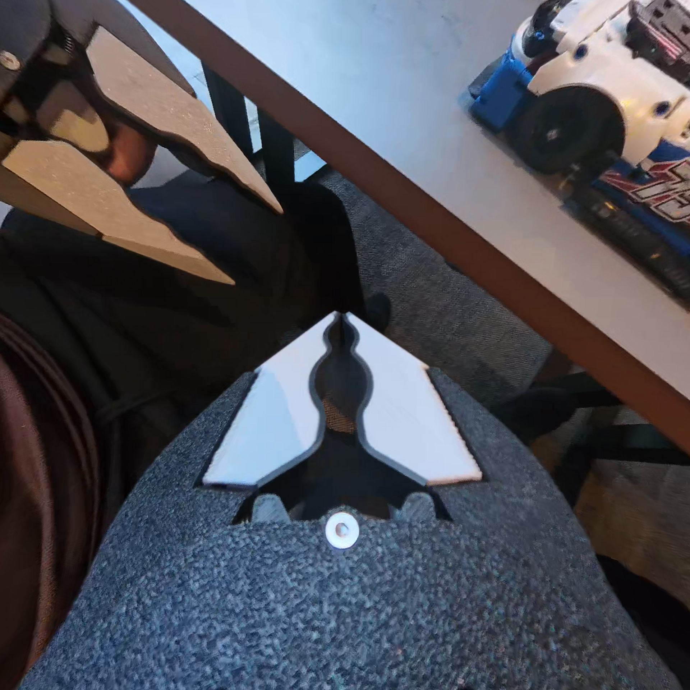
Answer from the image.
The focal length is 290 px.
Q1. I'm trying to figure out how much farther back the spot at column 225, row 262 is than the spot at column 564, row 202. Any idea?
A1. 7.1 centimetres

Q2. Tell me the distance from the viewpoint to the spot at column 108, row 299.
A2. 22.2 centimetres

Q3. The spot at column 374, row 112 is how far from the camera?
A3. 18.4 centimetres

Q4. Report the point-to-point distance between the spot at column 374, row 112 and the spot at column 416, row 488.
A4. 21.6 centimetres

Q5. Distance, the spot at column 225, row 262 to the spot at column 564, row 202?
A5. 25.6 centimetres

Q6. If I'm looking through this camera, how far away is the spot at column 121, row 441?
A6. 19.3 centimetres

